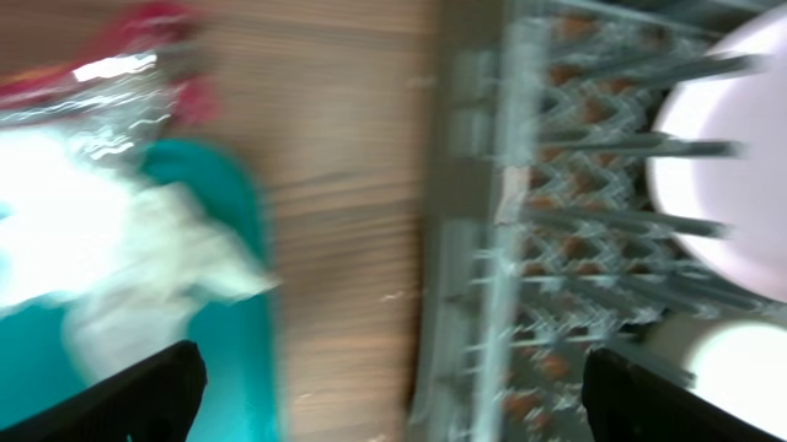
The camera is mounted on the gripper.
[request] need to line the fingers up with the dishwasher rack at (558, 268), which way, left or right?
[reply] Right.
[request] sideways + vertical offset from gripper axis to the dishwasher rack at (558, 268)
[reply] 13.1 centimetres right and 10.1 centimetres down.
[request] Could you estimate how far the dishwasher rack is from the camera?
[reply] Around 31.8 centimetres.
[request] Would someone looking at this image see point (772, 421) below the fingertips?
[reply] Yes.
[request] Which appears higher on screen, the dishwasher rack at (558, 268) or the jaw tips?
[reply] The dishwasher rack at (558, 268).
